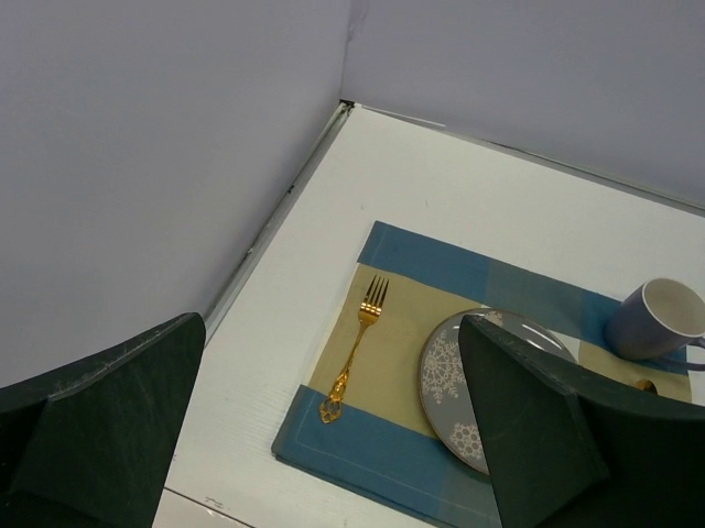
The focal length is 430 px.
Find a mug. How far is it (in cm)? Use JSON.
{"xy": [644, 319], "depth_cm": 50.2}
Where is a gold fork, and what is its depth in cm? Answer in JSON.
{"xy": [370, 308], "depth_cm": 56.7}
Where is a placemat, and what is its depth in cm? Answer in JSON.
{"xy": [380, 451], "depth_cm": 47.3}
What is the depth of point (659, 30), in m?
0.599
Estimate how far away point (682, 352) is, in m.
0.574
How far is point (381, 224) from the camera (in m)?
0.660
